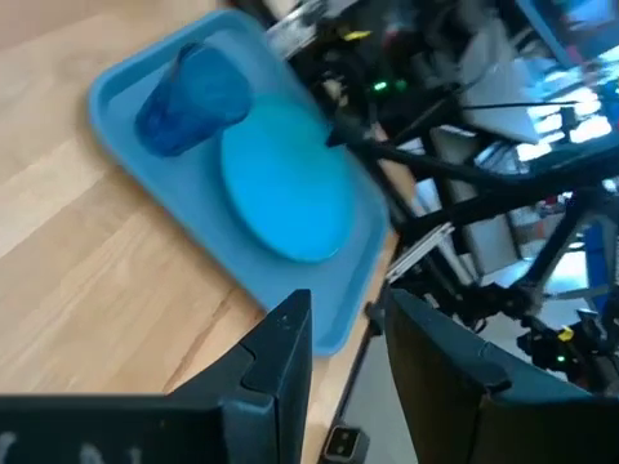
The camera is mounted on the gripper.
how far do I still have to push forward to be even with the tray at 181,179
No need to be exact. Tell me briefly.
Roughly 39 cm ahead of the tips.
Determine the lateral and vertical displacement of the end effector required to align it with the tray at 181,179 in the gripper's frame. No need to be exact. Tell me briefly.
It's 17 cm to the left and 5 cm down.
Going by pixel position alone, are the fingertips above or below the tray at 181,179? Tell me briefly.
In the photo, the fingertips are below the tray at 181,179.
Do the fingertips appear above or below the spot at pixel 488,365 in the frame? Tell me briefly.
The fingertips appear above the spot at pixel 488,365 in the frame.
